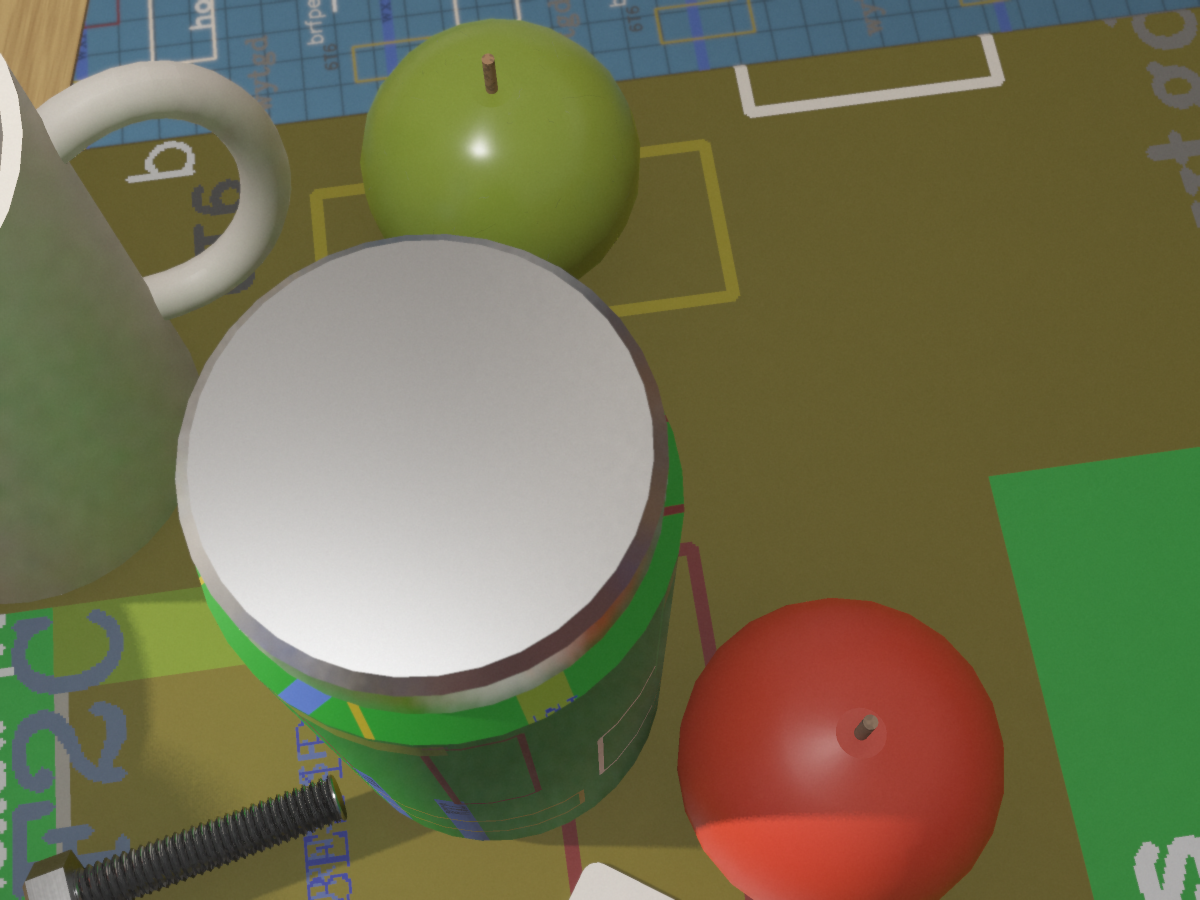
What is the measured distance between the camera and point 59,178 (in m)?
0.252

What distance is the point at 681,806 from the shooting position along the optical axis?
1.014 ft

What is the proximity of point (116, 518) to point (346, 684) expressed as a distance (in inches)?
5.77

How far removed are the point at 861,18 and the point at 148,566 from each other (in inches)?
48.18

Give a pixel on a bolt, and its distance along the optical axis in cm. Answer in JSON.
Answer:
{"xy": [189, 848], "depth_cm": 29.5}

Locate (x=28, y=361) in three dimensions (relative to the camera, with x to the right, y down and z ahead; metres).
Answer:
(-0.095, -0.015, 0.251)

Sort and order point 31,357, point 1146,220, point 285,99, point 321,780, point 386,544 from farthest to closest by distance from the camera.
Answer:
point 285,99, point 1146,220, point 321,780, point 31,357, point 386,544

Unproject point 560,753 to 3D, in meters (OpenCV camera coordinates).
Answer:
(-0.006, 0.046, 0.228)

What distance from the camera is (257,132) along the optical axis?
280 millimetres

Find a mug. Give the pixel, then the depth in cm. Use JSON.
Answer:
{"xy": [105, 320], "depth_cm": 27.3}

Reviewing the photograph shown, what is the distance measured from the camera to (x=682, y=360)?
0.344 m

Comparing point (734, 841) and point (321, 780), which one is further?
point (321, 780)

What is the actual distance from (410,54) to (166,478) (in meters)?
0.103

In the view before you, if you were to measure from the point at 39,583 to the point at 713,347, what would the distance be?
0.507 feet

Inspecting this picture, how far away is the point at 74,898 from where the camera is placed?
0.291m

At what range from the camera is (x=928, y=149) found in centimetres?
36.3

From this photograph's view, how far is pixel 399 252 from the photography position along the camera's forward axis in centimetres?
20.0

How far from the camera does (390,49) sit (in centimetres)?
141.3

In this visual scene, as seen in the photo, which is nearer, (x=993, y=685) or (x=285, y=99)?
(x=993, y=685)
